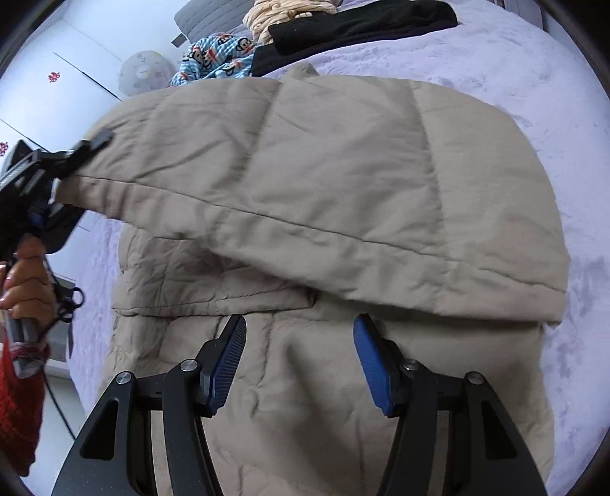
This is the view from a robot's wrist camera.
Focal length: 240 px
Seen from the camera, pixel <278, 448> lies at a depth of 11.4 centimetres.
Seen from the camera, pixel <322, 269> lies at a depth of 10.9 centimetres.
Seen from the camera, pixel <345, 453> lies at a depth of 10.0 centimetres.
Seen from the camera, pixel <270, 424> lies at a depth of 12.7 centimetres.
Seen from the camera, pixel <403, 295> lies at a depth of 10.0 centimetres.
Seen from the camera, pixel <443, 421> lies at a depth of 8.2 centimetres.
From where the picture was taken, pixel <273, 418> is about 13.0 centimetres away.
As the crow flies, pixel <278, 448> to pixel <403, 295> is 12.1 centimetres.
